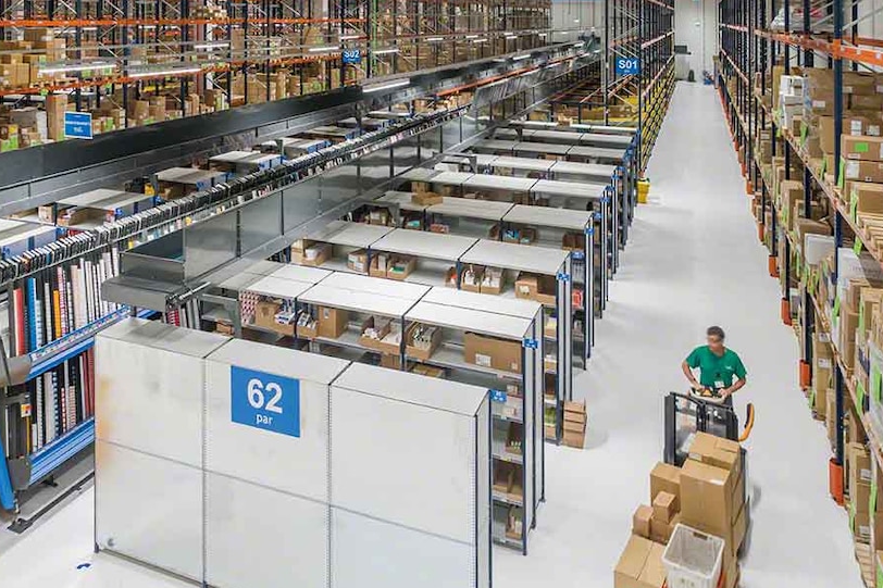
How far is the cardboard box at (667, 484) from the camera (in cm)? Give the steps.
Endpoints: (679, 467), (679, 504)
True size ≈ 24.6 cm
Apparent size = 504 − 467 = 37 px
Focal length ≈ 850 px
Depth = focal length × true size / apparent size = 850 × 24.6 / 37 = 565.1 cm
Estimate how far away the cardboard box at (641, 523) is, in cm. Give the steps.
Endpoints: (644, 504), (641, 537)
True size ≈ 20.2 cm
Apparent size = √((644 − 641)² + (537 − 504)²) = 33 px
Depth = focal length × true size / apparent size = 850 × 20.2 / 33 = 520.3 cm
